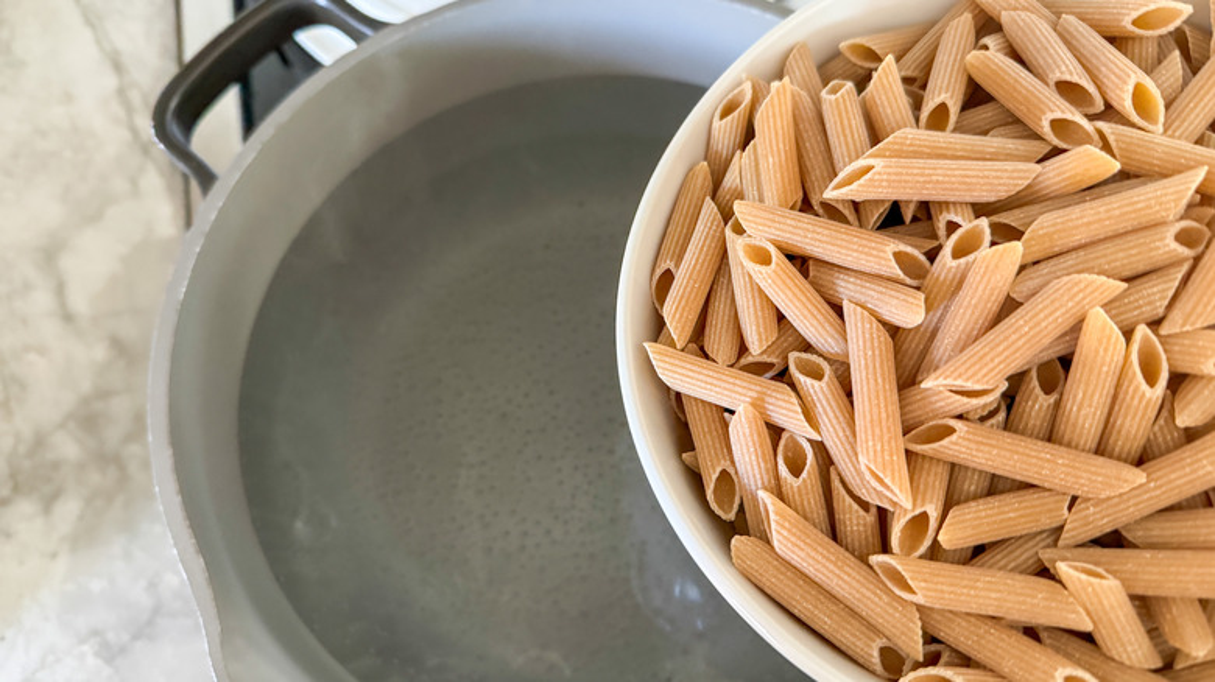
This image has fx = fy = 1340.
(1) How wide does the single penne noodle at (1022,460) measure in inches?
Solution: 0.3 inches.
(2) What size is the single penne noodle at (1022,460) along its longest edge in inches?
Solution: 1.9 inches.
